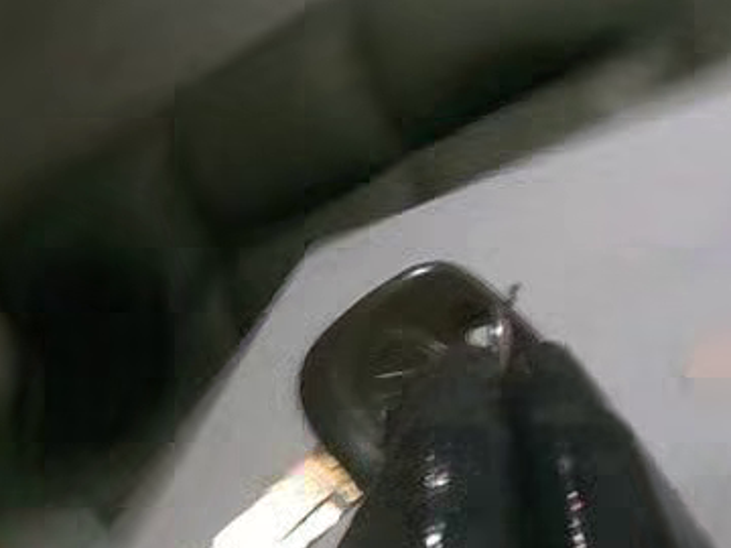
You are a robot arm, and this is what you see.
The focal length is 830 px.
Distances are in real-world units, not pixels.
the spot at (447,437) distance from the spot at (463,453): 0.2 centimeters
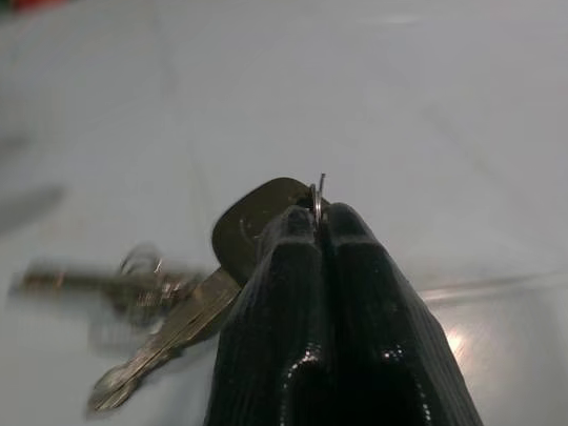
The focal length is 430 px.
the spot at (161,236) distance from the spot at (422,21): 24.5 centimeters
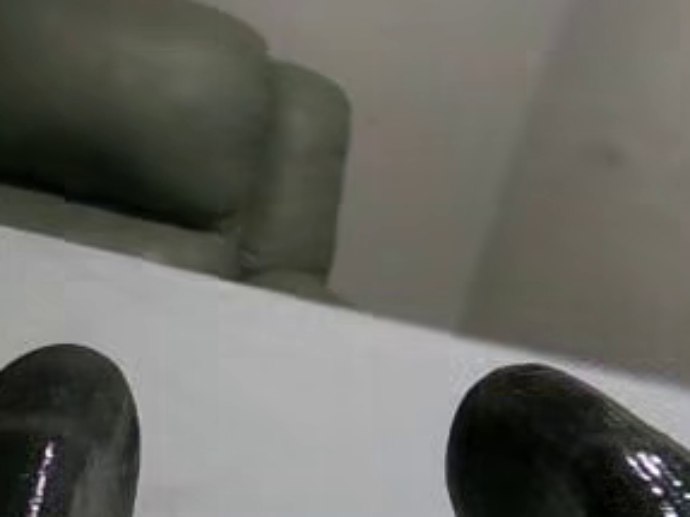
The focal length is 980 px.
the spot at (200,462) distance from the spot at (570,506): 39.6 centimeters
